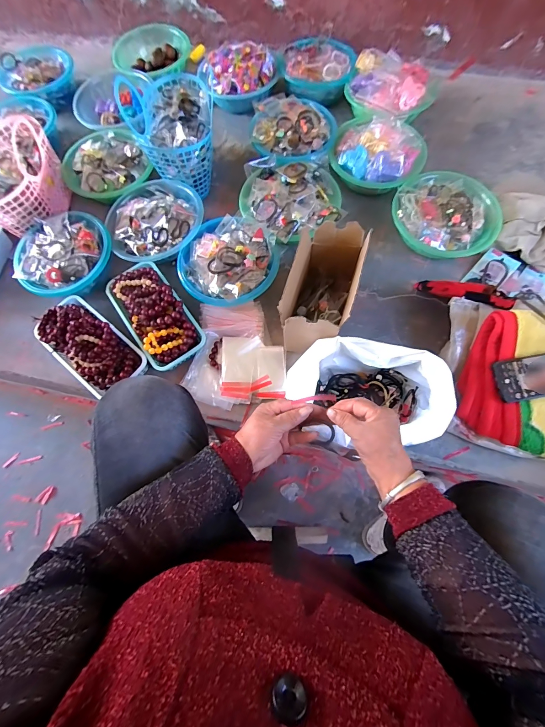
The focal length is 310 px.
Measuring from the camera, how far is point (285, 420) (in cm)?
40.9

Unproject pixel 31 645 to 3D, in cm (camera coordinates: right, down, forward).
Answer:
(-16.7, 19.6, 20.9)

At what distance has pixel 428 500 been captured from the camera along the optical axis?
327 millimetres

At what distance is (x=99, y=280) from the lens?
0.743 m

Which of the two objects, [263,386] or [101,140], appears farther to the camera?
[101,140]

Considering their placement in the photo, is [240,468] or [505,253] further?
[505,253]

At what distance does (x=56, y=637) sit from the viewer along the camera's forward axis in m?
0.217

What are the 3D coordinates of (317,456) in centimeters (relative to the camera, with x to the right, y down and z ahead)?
(11.9, 24.8, 81.1)

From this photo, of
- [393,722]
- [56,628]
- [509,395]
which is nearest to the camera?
[393,722]

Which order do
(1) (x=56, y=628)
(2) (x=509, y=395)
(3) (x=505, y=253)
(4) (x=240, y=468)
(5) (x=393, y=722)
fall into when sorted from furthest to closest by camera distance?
(3) (x=505, y=253) → (2) (x=509, y=395) → (4) (x=240, y=468) → (1) (x=56, y=628) → (5) (x=393, y=722)

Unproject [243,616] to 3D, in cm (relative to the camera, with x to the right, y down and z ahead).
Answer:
(-2.2, 19.3, 23.1)

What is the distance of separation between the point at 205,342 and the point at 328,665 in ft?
1.899

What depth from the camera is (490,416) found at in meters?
0.591

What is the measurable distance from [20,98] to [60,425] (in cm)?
93.5

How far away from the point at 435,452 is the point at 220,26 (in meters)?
1.398

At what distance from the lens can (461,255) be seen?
0.748 metres

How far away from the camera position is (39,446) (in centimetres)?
86.1

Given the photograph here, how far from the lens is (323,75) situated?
2.944ft

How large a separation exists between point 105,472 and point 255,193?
2.198 ft

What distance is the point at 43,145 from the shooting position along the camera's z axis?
2.415 feet

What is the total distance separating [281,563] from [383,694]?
133 mm

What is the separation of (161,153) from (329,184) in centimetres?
40.5

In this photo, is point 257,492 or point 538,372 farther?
point 257,492
